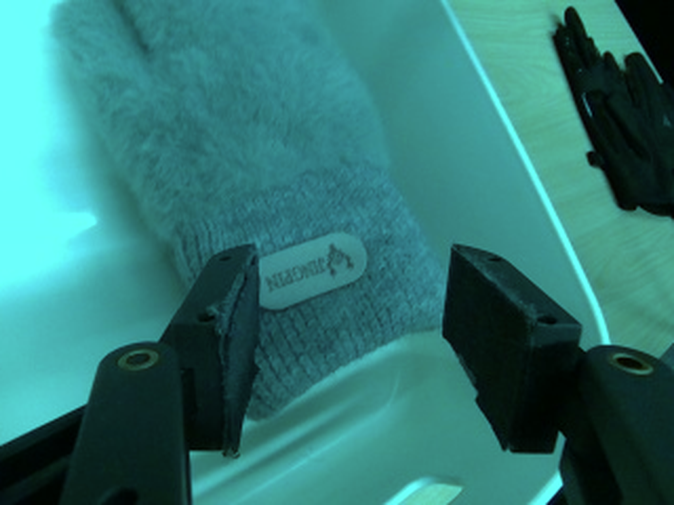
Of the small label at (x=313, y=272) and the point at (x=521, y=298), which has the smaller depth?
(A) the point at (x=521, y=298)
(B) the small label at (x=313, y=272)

A

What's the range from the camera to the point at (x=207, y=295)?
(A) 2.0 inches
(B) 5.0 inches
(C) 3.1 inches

C

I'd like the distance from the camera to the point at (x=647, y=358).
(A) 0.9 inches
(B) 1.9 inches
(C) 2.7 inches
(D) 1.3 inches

C

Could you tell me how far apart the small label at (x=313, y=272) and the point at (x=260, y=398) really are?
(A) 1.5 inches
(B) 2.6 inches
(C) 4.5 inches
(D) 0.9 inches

A

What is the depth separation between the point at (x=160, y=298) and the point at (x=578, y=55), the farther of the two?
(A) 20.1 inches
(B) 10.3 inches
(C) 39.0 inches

B

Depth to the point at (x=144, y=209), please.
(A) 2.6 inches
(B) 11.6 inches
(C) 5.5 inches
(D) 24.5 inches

C

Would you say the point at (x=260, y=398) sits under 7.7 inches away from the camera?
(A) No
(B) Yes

B

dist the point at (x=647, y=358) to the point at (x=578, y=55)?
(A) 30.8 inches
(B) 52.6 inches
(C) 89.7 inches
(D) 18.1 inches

D

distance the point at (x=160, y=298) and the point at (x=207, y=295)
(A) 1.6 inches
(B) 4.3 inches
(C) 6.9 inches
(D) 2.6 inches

B

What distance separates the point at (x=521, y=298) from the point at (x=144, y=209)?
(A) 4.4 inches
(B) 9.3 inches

A

